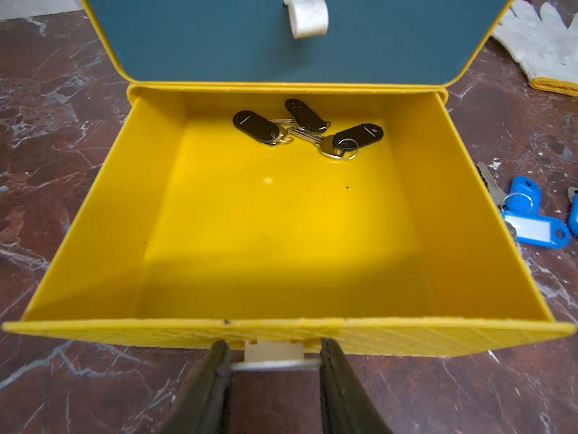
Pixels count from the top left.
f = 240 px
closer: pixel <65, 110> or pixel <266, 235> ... pixel <266, 235>
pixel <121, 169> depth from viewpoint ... 13.3 cm
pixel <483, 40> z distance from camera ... 12.4 cm
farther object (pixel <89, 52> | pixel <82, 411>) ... pixel <89, 52>
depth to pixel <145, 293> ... 14.7 cm
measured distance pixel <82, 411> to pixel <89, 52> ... 33.9 cm
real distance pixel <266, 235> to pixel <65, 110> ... 23.8 cm
